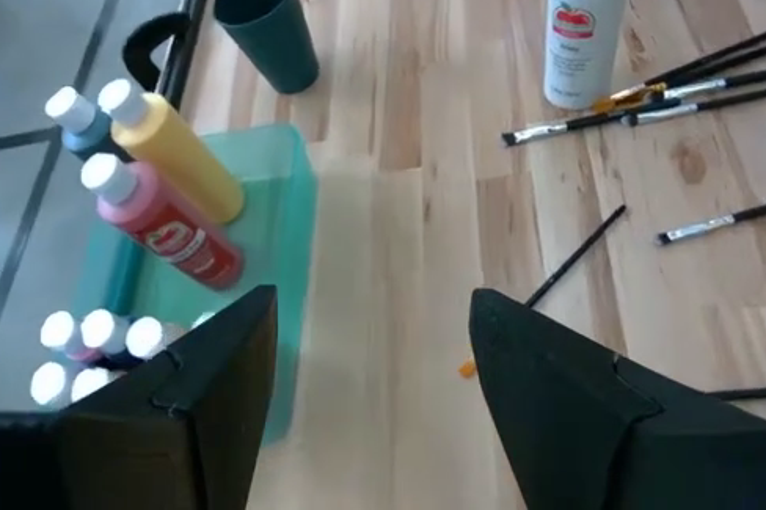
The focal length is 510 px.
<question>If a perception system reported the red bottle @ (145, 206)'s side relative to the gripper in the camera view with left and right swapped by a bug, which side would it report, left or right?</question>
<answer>right</answer>
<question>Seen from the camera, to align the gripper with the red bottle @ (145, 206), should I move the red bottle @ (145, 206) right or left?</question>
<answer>right</answer>
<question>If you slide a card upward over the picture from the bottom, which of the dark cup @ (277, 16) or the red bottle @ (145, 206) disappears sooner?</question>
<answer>the red bottle</answer>
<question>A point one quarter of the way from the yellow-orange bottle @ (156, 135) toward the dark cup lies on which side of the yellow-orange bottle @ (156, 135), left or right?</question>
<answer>right</answer>
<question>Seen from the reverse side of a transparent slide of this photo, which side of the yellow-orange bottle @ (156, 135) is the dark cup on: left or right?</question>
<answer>left</answer>
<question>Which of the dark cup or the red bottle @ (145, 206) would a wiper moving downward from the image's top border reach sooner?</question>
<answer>the dark cup</answer>
